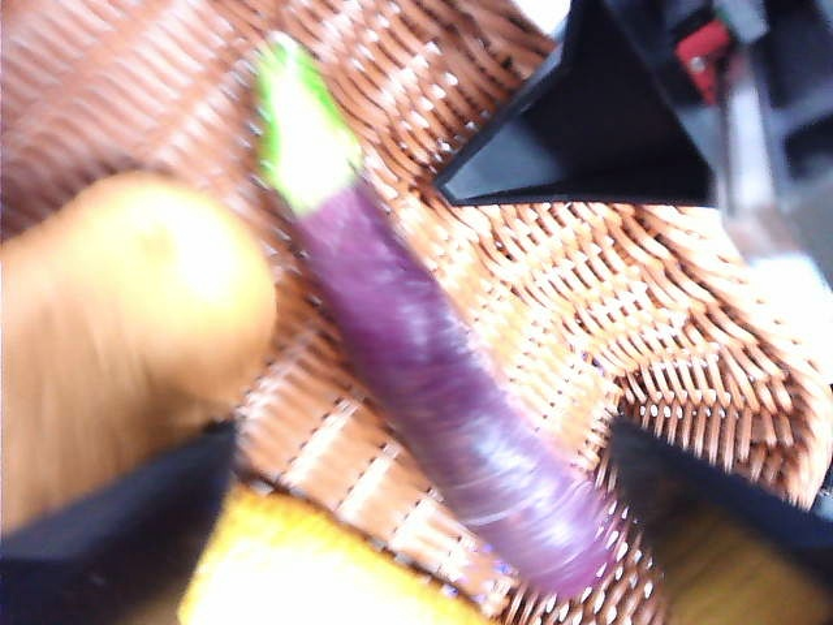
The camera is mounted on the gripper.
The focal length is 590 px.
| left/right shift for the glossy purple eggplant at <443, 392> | 5 mm to the right |
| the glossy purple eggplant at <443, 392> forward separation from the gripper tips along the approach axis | 48 mm |
